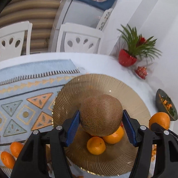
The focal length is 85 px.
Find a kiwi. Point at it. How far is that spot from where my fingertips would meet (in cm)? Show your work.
Where the fingertips would meet: pixel (100, 112), depth ≈ 13.1 cm
Kiwi: pixel (100, 113), depth ≈ 8.7 cm
Ahead = object depth − fingertip depth = 8.7 − 13.1 = -4.4 cm
Right of the fingertips ≈ 0.0 cm
Down from the fingertips ≈ -1.0 cm
Total distance = √(ahead² + right² + down²) = √((-4.4)² + 0.0² + (-1.0)²) = 4.5 cm
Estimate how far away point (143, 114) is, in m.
0.247
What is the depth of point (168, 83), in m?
0.518
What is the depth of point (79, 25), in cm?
42.8
